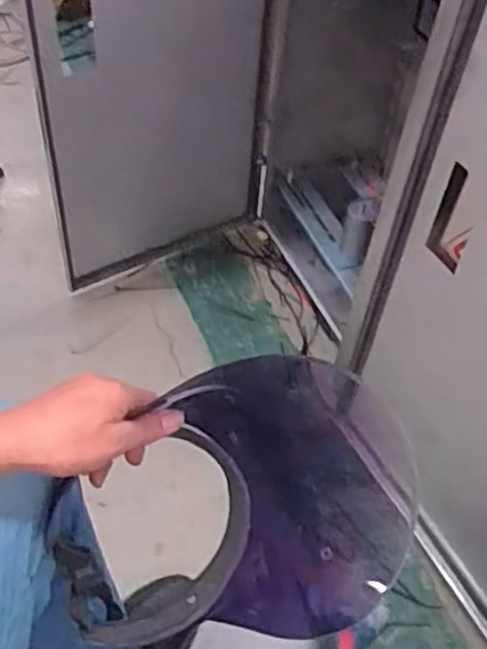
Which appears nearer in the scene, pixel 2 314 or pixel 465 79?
pixel 465 79

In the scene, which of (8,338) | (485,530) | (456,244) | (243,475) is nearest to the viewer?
(243,475)

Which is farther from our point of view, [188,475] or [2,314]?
[2,314]

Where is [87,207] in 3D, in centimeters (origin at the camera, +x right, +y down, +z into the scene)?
(-37.8, -28.4, 181.7)

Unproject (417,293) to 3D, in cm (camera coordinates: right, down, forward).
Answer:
(22.6, -4.0, 97.1)

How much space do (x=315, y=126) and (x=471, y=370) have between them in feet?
2.576

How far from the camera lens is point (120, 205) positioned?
181.4 centimetres

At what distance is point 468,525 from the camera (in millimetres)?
1025

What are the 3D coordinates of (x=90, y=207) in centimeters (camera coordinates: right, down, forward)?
(-37.1, -28.5, 182.2)

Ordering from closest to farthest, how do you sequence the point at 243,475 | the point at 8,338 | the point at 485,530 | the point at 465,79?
the point at 243,475
the point at 465,79
the point at 485,530
the point at 8,338

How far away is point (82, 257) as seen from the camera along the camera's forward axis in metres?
1.833

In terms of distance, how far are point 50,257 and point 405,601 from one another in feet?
2.894

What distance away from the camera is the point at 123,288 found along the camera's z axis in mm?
1438

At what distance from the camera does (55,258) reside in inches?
56.38

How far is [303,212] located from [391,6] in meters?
0.394

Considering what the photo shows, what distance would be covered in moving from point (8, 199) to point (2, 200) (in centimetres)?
1.1

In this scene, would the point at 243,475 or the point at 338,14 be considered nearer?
the point at 243,475

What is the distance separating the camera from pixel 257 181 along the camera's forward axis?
1.534 meters

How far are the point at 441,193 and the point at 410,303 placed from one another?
0.163 metres

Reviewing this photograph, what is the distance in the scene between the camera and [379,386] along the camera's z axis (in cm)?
108.1

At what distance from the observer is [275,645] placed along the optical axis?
1.055 meters

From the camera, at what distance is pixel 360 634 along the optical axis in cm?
94.7

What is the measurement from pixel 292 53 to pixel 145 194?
1.660 feet
